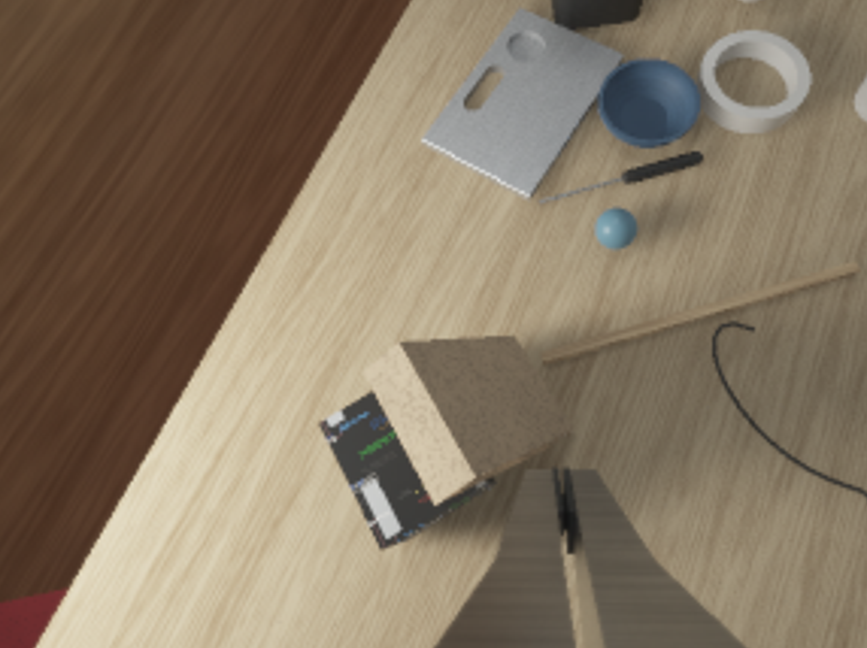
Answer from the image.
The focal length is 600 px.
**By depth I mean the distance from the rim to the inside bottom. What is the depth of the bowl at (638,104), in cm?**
about 2.7 cm

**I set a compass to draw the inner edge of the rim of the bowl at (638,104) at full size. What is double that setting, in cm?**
about 8.6 cm

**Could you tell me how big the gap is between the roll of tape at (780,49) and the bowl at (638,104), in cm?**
about 1.0 cm

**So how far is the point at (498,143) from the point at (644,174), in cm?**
about 13.9 cm

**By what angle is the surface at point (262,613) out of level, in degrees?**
about 0 deg

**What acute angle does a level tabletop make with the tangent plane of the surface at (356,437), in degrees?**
about 0 deg

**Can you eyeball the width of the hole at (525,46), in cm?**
about 3.8 cm

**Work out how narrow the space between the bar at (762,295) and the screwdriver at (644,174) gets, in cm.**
about 13.0 cm

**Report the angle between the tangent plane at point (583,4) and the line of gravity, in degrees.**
about 0 deg

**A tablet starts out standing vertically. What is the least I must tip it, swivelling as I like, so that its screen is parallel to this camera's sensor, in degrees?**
about 72 deg

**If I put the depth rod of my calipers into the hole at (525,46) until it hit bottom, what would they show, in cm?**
about 0.9 cm

